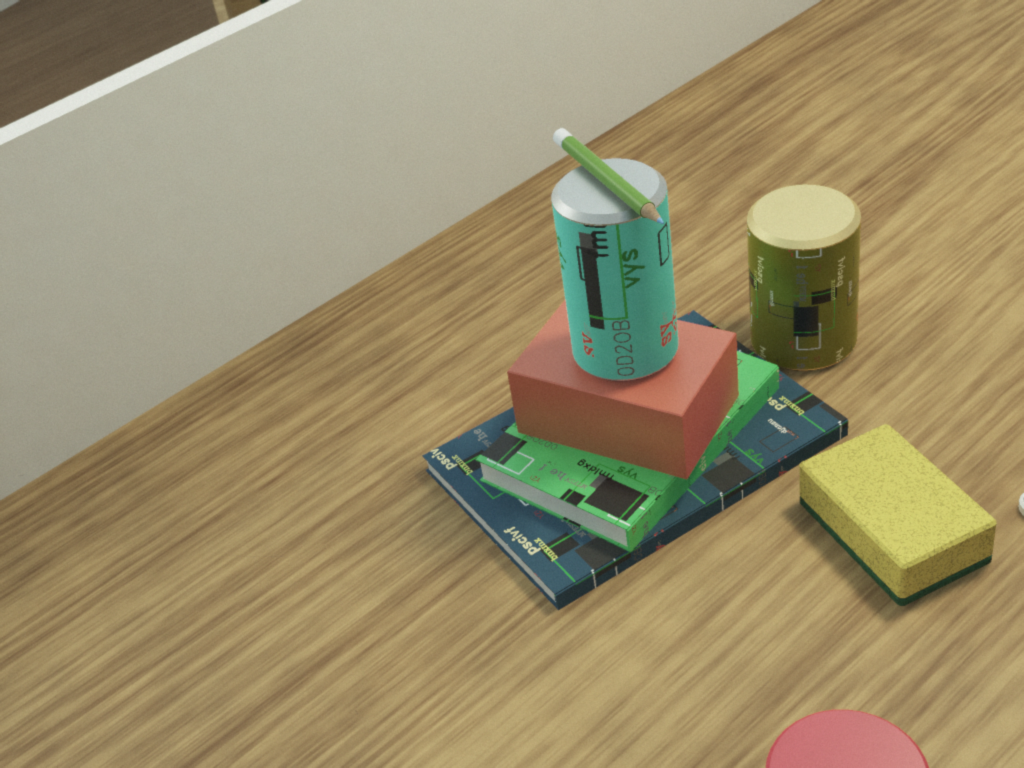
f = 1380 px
> Is the separation between the can near 616,273 and the camera under 380 millimeters? Return a boolean.
False
> Guess how far the sponge near 896,514 is from the lens.
798 millimeters
> Is the surface at 130,481 located more distant from the camera compared to the box near 628,412? Return a boolean.
True
> Depth-wise, the pen near 607,175 or the surface at 363,15: which comes first?
The pen near 607,175
> Can you tell how far the surface at 178,124 is from the camera?
941 millimeters
